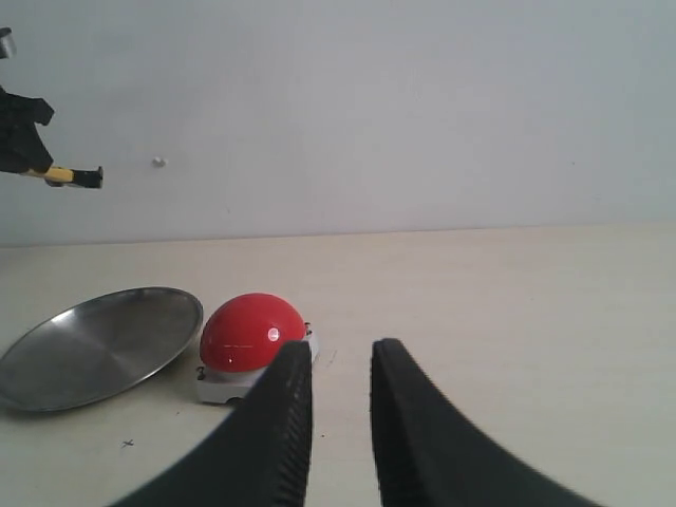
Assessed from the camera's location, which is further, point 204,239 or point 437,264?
point 204,239

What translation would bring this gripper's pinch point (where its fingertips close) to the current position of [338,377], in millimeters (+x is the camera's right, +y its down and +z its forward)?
(0, 90, 330)

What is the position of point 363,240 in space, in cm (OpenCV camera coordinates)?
(3.7, 0.7, 70.1)

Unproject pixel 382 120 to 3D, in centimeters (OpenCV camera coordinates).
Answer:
(5.7, -14.0, 64.1)

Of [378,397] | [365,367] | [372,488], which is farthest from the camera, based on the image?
[365,367]

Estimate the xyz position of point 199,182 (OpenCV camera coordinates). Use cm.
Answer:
(-19.5, -7.5, 73.9)

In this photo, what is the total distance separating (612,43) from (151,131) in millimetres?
568

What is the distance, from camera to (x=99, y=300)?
60.7cm

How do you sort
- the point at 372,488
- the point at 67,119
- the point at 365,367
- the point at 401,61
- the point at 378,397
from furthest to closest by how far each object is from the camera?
the point at 67,119 > the point at 401,61 > the point at 365,367 > the point at 372,488 > the point at 378,397

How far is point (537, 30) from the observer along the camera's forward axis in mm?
560

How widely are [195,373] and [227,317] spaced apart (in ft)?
0.290

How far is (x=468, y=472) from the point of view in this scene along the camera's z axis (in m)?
0.068

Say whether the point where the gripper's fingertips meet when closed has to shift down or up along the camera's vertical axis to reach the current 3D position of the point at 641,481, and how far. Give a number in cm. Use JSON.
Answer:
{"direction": "down", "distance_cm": 11.9}

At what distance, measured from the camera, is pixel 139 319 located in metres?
0.578

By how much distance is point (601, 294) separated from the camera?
1.683 feet

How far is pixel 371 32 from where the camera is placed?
0.595 m

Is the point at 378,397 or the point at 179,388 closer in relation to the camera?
the point at 378,397

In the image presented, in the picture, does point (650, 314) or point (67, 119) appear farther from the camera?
point (67, 119)

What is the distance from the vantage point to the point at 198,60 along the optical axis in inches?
25.62

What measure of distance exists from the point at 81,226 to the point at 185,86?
12.21 inches

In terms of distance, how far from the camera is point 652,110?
575mm

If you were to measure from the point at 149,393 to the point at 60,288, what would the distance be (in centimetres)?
30.6

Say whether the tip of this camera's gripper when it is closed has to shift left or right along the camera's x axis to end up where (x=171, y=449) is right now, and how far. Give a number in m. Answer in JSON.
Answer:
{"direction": "left", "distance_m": 0.127}

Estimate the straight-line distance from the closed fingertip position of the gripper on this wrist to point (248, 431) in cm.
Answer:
4.4

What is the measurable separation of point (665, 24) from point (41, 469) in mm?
697

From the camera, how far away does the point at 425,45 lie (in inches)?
23.25

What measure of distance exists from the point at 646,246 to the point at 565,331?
7.75 inches
